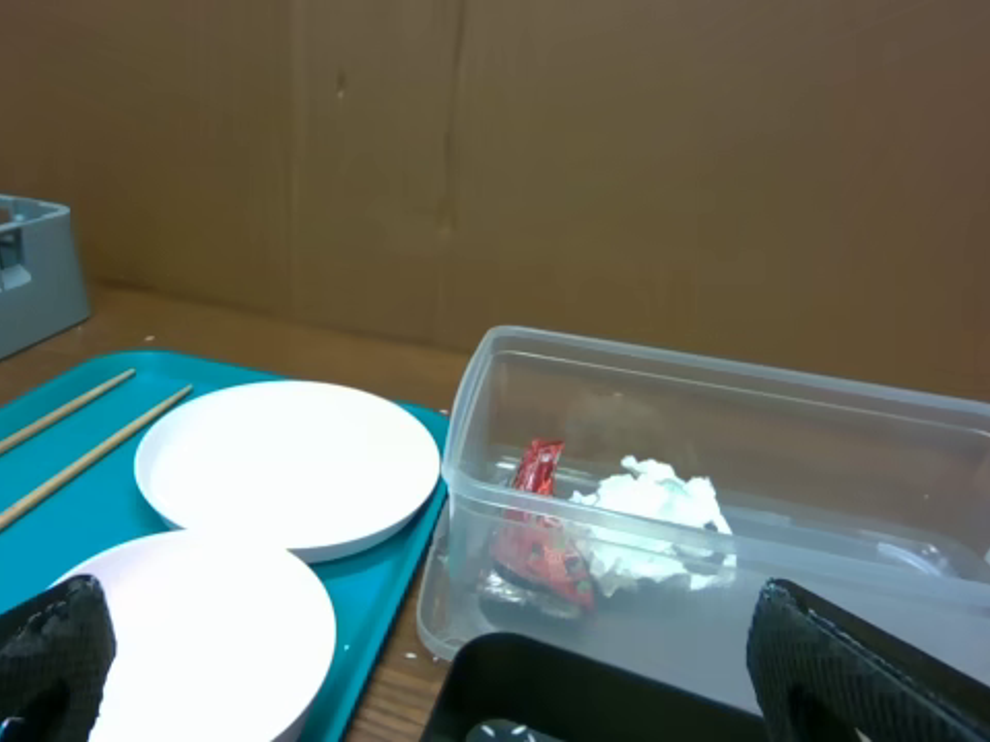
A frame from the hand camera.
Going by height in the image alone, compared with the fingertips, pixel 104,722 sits lower.
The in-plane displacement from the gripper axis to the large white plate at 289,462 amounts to 9.2 cm left and 16.6 cm down.
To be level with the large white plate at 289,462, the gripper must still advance 29.9 cm.
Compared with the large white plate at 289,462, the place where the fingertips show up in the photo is lower.
